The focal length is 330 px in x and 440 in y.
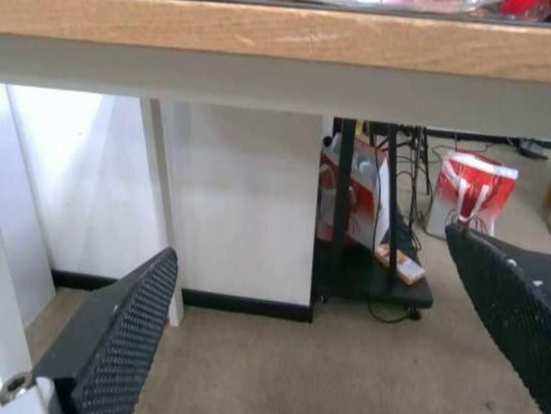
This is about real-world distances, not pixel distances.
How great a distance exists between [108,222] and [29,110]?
31.8cm

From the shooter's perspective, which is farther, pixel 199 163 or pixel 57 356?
pixel 199 163

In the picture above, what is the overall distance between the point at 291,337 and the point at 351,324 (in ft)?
0.698

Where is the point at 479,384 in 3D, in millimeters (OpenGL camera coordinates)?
(603, -392, -926)

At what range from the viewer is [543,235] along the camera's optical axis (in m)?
1.623

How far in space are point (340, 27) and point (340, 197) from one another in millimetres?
889

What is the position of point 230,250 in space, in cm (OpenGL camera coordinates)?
(-13.9, -10.4, -103.2)

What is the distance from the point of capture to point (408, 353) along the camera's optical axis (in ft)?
3.285

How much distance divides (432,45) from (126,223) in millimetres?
1037

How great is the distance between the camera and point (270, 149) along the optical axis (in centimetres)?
91.1

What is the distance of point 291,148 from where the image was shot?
0.903 metres

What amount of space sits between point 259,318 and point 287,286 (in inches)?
5.06

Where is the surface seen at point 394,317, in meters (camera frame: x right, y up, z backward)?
(0.418, -0.292, -1.117)

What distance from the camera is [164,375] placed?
0.905 m

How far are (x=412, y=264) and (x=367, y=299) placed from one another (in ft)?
0.751

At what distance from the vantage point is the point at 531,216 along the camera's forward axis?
5.853ft

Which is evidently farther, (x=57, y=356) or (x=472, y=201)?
(x=472, y=201)

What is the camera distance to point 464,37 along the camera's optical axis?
182 millimetres

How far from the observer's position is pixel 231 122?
900 millimetres

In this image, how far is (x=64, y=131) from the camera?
0.967 meters

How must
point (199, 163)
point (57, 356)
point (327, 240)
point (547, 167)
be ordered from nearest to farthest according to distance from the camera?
point (57, 356)
point (199, 163)
point (327, 240)
point (547, 167)

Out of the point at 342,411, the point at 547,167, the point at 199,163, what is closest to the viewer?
the point at 342,411

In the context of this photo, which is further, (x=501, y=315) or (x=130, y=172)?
(x=130, y=172)
